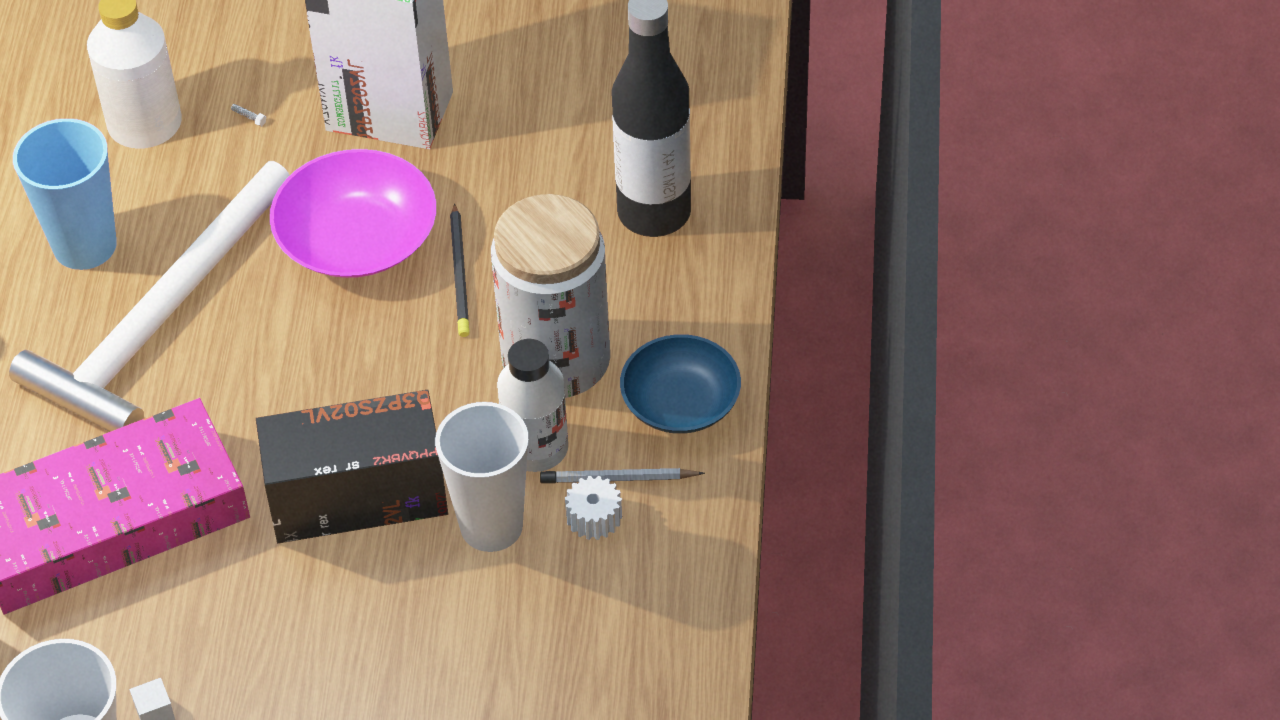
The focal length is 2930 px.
the hammer located at <145, 316> z-depth ... 228 cm.
the spot at pixel <190, 353> depth estimate ... 228 cm.
camera depth of the spot at pixel <346, 526> ... 217 cm.
distance camera to the spot at pixel <1017, 542> ... 303 cm.
sensor-to-pencil located at <617, 475> distance ... 219 cm.
